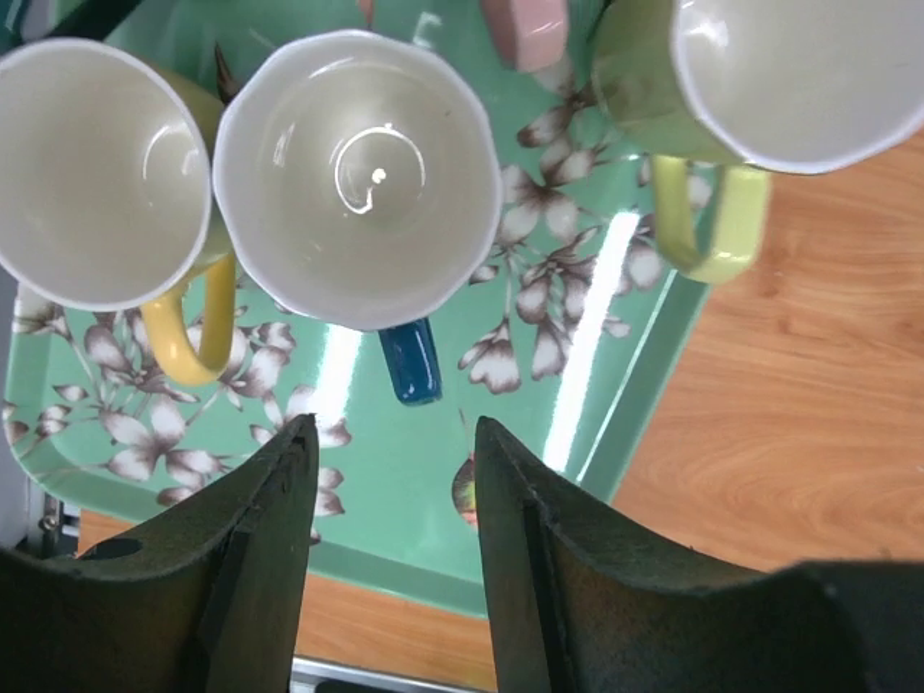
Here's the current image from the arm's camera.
The gripper tips — how far from the tray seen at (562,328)?
A. 178 mm
B. 317 mm
A. 178 mm

How far must you still advance to be level with the handle seen at (409,347)?
A. 130 mm
B. 51 mm
C. 81 mm
B. 51 mm

Lateral shift needed to align the end effector with the handle seen at (409,347)? No need to be exact.
4 mm right

